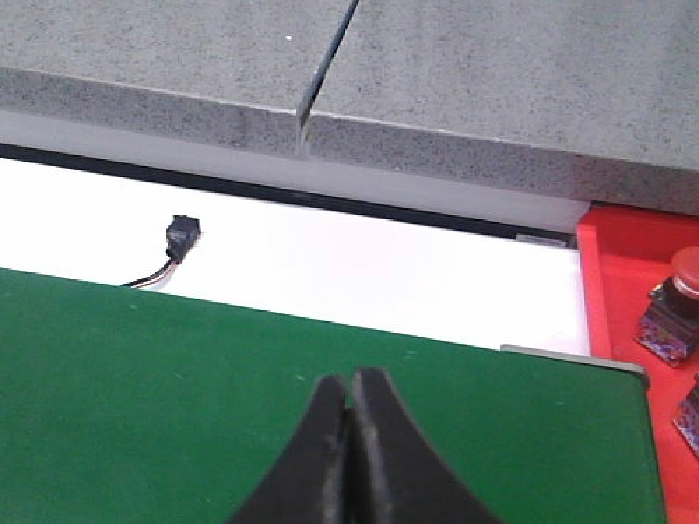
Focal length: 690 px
> From this vantage point, how far off is the spot at pixel (295, 397)?
approx. 0.348 m
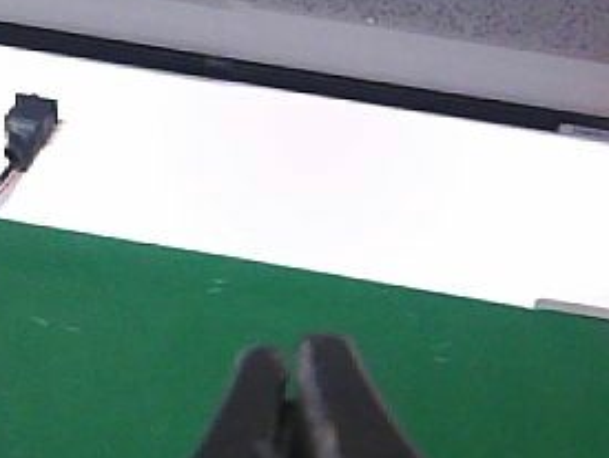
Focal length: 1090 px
> From this vantage point, how far off is the spot at pixel (539, 379)?
approx. 0.360 m
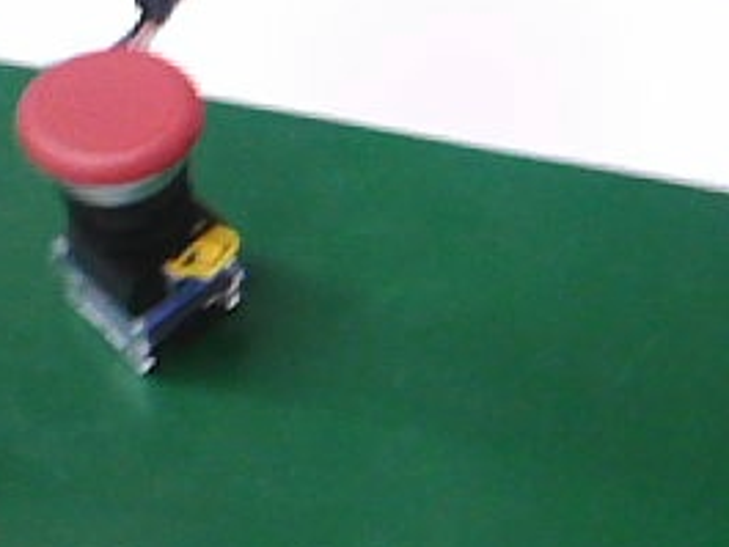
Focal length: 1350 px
> From this vantage point, how far off is the spot at pixel (474, 328)?
approx. 0.335 m
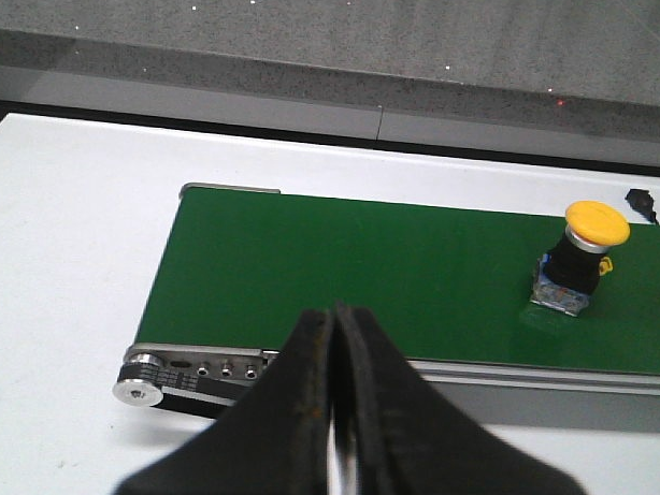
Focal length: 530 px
> From this vantage point, how far off is the spot at pixel (464, 232)?
approx. 0.420 m
